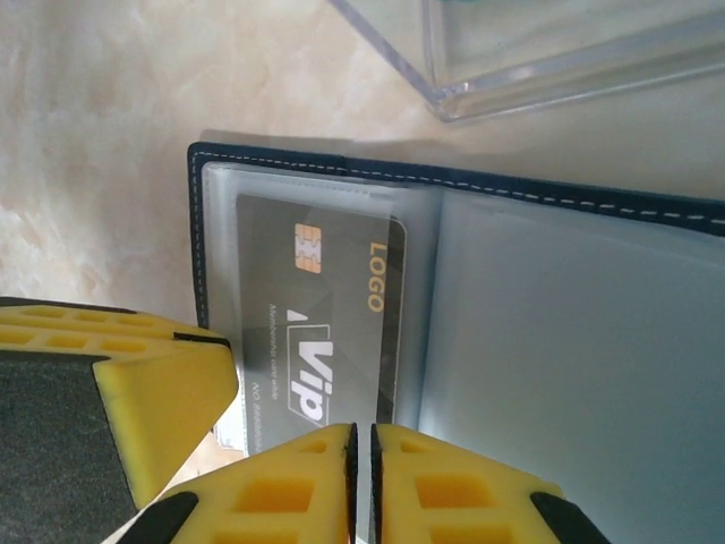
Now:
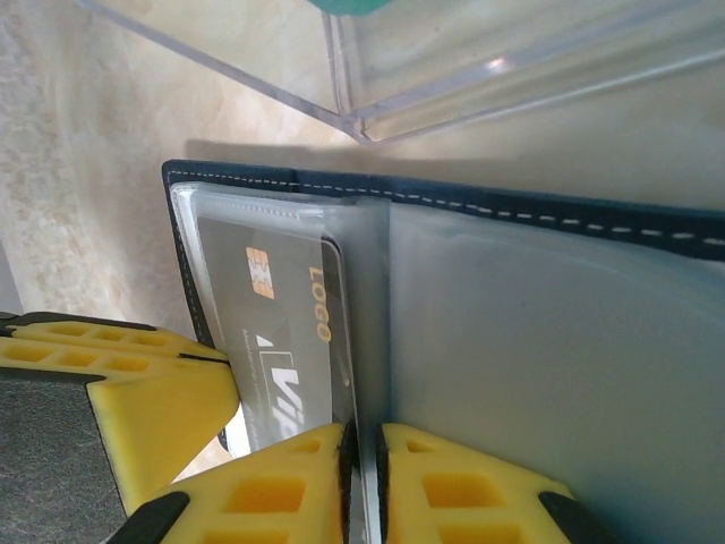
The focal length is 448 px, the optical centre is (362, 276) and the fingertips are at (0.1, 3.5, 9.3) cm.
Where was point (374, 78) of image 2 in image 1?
[459, 62]
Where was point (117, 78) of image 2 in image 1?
[123, 52]
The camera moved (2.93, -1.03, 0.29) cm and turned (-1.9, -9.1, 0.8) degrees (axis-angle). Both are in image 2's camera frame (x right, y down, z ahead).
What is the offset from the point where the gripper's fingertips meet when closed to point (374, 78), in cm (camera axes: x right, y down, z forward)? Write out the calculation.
Same point in image 1: (459, 62)
Lens distortion: small
Corrected for the turn = (459, 62) rotated by (1.9, 9.1, -0.8) degrees = (536, 30)
Disparity in x = 536 - 374 = 162 px
Pixels from centre = 536 - 362 = 174 px
Depth = (focal length * move right - pixels from centre * move ahead) / disparity = (448 * 2.93 - 174 * 0.29) / 162 = (1312.64 - 50.46) / 162 = 1262.18 / 162 = 7.8 cm
Right of the camera = (x - centre x) * depth / focal length = (374 - 362) * 7.8 / 448 = 0.2 cm
Down from the camera = (y - centre y) * depth / focal length = (78 - 276) * 7.8 / 448 = -3.4 cm
Offset = (right, down, depth) - fingertips = (0.2, -3.4, 7.8) - (0.1, 3.5, 9.3) = (0.1, -6.9, -1.5) cm
If I closed now, would that point be between the fingertips? no
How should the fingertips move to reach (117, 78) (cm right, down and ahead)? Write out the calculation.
Same point in image 1: (123, 52)
Lens distortion: small
Corrected for the turn = (123, 52) rotated by (1.9, 9.1, -0.8) degrees = (202, 52)
Disparity in x = 202 - 117 = 85 px
Pixels from centre = 202 - 362 = -160 px
Depth = (focal length * move right - pixels from centre * move ahead) / disparity = (448 * 2.93 - (-160) * 0.29) / 85 = (1312.64 - (-46.4)) / 85 = 1359.04 / 85 = 16.0 cm
Right of the camera ~ -8.9 cm
Down from the camera ~ -7.2 cm
Offset = (right, down, depth) - fingertips = (-8.9, -7.2, 16.0) - (0.1, 3.5, 9.3) = (-9.0, -10.7, 6.7) cm
If I closed now, would that point be between the fingertips? no
